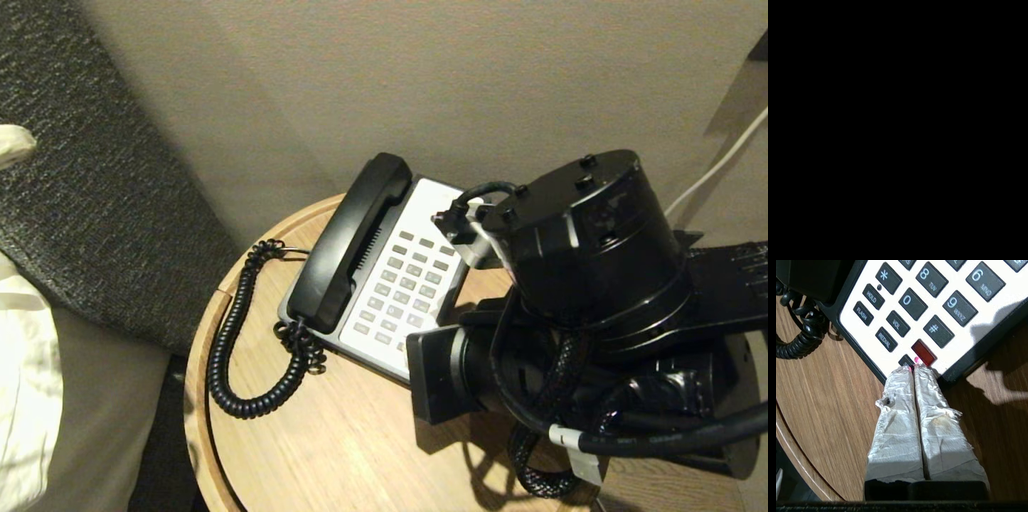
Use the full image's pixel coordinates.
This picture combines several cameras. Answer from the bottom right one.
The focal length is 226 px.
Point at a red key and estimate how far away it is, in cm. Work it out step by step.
Pixel: (924, 352)
Edge pixels: (915, 343), (932, 363)
Apparent span = √((932 − 915)² + (363 − 343)²) = 26 px
True span ≈ 1.5 cm
Distance = focal length × true span / apparent span = 226 × 1.5 / 26 = 13.0 cm
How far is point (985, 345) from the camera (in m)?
0.105
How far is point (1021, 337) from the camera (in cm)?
13.1
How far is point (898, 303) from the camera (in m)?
0.124
